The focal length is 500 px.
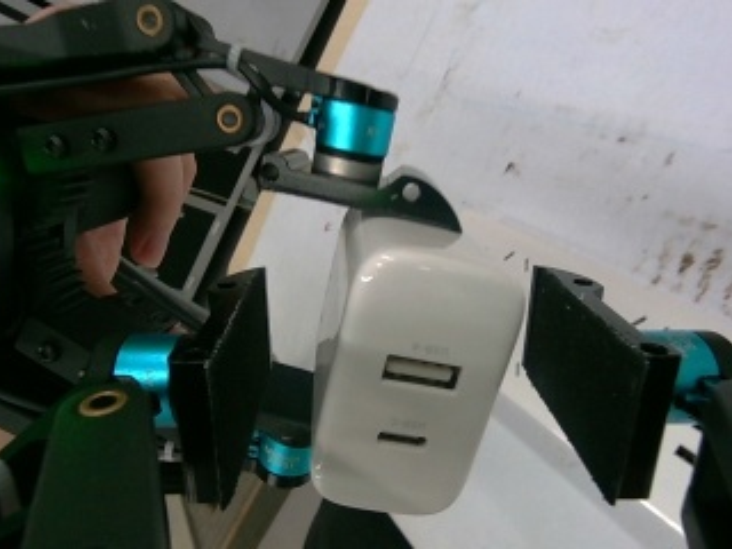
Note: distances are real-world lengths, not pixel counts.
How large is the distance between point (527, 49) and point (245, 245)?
0.398 meters

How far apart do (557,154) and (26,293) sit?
318 mm

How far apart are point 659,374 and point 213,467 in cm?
8.1

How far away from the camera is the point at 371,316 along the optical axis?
102mm

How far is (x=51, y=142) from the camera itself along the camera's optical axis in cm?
8.3

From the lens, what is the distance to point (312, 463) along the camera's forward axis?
4.67 inches

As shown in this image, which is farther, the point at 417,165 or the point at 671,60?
the point at 417,165

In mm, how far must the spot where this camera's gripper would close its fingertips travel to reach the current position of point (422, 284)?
13

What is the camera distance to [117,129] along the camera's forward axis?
8.3cm

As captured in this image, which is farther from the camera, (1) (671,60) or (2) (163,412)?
(1) (671,60)

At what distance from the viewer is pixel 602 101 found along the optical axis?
31.7cm

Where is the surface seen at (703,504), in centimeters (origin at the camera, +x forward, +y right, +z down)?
(8.5, 5.7, 3.9)

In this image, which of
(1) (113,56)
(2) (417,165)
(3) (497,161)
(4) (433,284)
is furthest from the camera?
(2) (417,165)

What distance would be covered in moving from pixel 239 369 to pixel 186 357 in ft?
0.051

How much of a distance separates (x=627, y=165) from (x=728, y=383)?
240mm

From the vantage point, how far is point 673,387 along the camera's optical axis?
3.48 inches

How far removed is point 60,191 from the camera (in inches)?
3.65

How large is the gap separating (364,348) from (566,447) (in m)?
0.225

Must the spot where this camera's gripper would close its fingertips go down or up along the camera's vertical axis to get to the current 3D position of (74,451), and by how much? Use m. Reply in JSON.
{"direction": "down", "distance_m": 0.018}

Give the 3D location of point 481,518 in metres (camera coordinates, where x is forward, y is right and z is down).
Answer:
(0.305, 0.070, 0.149)

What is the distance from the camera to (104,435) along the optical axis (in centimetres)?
7.1

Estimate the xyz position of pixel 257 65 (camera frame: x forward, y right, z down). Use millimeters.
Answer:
(103, -23, -44)

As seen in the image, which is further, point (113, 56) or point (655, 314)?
point (655, 314)

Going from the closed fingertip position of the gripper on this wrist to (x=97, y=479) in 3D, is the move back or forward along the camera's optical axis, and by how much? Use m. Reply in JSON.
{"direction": "back", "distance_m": 0.049}

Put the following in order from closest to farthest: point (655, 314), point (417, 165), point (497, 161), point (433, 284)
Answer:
point (433, 284) → point (655, 314) → point (497, 161) → point (417, 165)

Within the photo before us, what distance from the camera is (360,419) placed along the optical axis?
0.107m

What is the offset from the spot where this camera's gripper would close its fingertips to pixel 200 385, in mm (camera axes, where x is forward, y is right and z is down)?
(-27, -34, 13)
